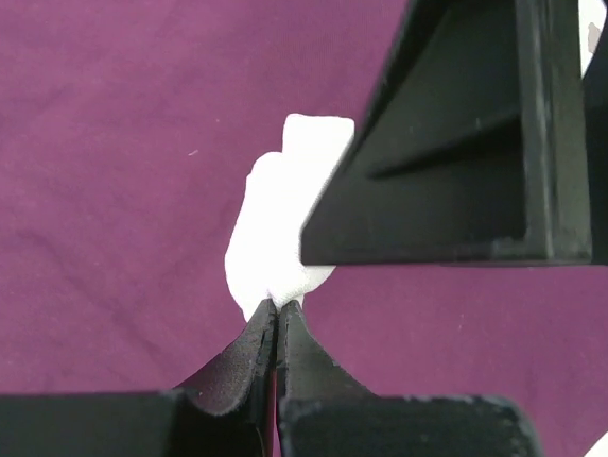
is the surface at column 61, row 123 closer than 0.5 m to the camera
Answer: yep
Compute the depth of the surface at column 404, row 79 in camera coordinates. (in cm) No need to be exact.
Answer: roughly 10 cm
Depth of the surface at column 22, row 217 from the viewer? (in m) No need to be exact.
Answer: roughly 0.26 m
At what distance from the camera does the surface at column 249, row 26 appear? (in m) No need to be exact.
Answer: roughly 0.27 m
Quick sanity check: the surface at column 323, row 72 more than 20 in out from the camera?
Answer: nope
